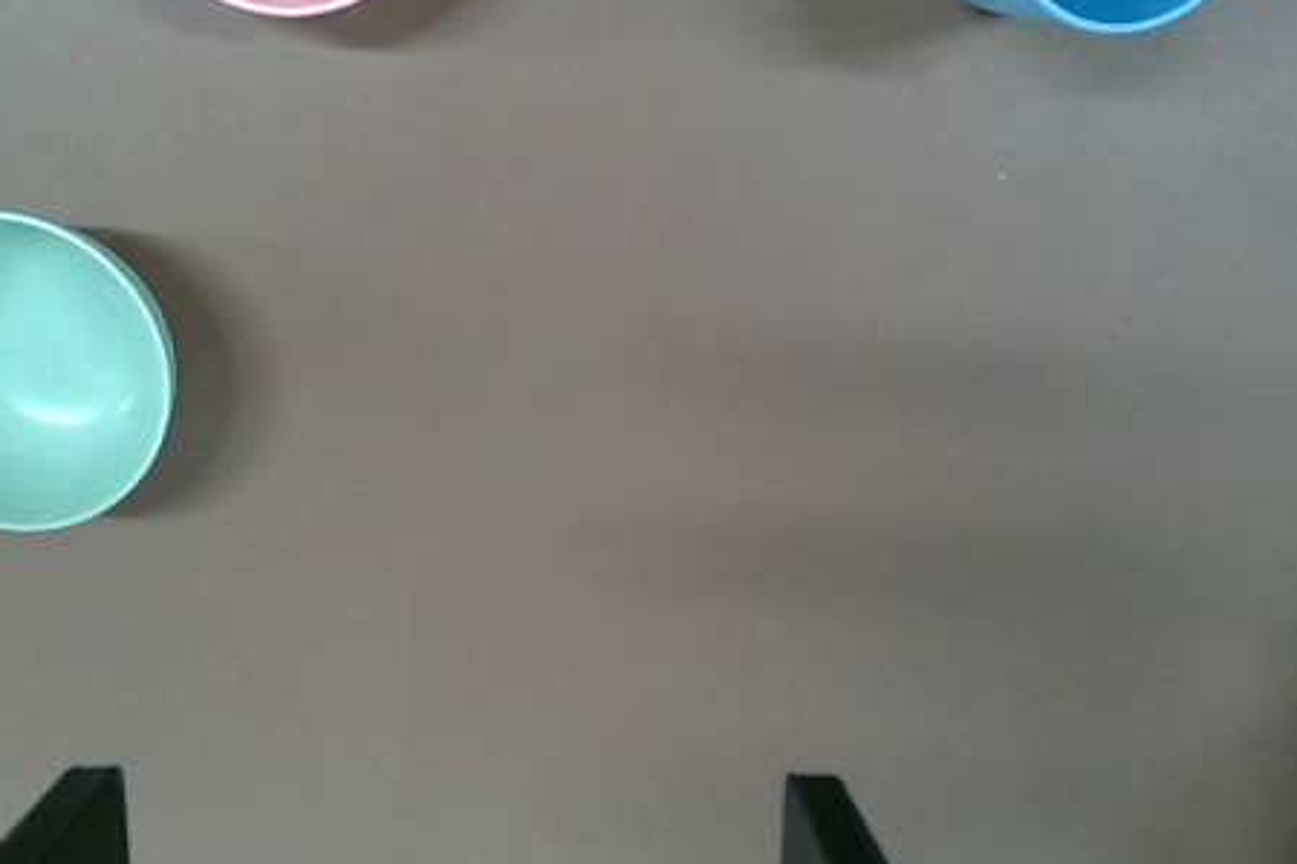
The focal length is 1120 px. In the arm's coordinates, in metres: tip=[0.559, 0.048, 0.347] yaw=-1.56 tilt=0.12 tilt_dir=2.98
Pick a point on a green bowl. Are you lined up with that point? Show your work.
Green bowl: pixel (7, 351)
Spot straight below the gripper: (522, 344)
Offset right in the picture ≈ -0.231 m
Offset up in the picture ≈ -0.001 m
Picture right, in the arm's axes = (cos(yaw), sin(yaw)) = (cos(-1.56), sin(-1.56)) = (0.011, -1.000)
Picture up, in the arm's axes = (-sin(yaw), cos(yaw)) = (1.000, 0.011)
Move = offset right × picture right + offset up × picture up = -0.231 × (0.011, -1.000) + (-0.001) × (1.000, 0.011) = (-0.004, 0.231) m
New position = tip + move = (0.559, 0.048) + (-0.004, 0.231) = (0.555, 0.279) m
Distance to move = √((-0.004)² + 0.231²) = 0.231 m
Lined up (within 0.02 m)? 0.231 ≥ 0.02, so no
